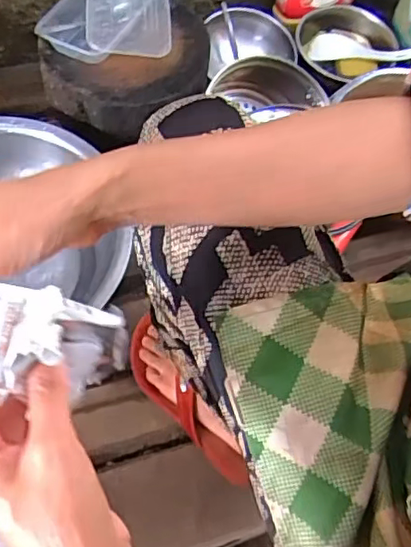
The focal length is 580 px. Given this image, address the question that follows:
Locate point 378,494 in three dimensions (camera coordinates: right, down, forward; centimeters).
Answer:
(10.9, 14.0, 38.7)

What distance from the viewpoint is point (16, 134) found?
32.28 inches

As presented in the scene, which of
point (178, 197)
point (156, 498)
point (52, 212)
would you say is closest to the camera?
point (52, 212)

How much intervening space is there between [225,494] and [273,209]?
1.527ft

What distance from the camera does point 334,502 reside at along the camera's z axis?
0.379 m

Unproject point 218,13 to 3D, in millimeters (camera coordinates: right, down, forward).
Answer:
(23, -451, 988)

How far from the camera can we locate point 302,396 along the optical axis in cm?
38.6

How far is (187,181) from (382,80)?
742 mm

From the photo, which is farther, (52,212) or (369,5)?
(369,5)

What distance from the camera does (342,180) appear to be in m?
0.337

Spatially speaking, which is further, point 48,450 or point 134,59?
point 134,59

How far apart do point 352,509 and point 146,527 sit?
37.8cm

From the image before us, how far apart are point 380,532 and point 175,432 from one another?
39.5 cm

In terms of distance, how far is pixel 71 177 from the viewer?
299mm

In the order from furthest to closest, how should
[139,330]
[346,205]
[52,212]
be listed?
[139,330], [346,205], [52,212]

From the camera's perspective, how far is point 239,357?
15.49 inches

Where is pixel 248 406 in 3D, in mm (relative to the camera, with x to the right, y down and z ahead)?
(27, 87, 392)

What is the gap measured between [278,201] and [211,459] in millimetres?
458

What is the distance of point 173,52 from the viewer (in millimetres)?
816

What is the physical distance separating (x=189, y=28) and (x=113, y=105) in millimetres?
193

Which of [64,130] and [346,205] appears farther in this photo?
[64,130]

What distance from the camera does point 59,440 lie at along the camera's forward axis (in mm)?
268

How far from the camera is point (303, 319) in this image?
0.402 meters
